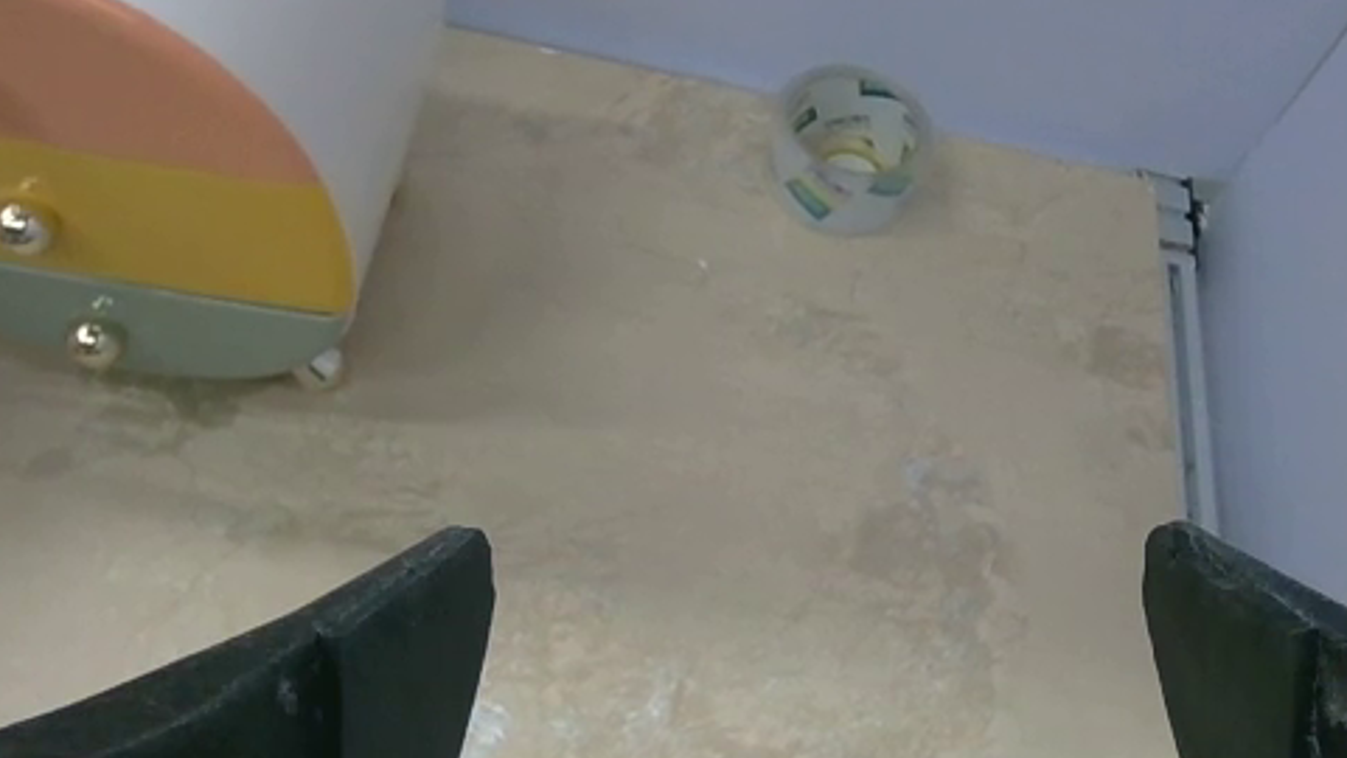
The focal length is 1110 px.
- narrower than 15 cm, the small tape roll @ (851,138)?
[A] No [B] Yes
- [B]
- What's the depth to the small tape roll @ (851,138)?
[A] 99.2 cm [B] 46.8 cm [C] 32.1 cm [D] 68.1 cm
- [D]
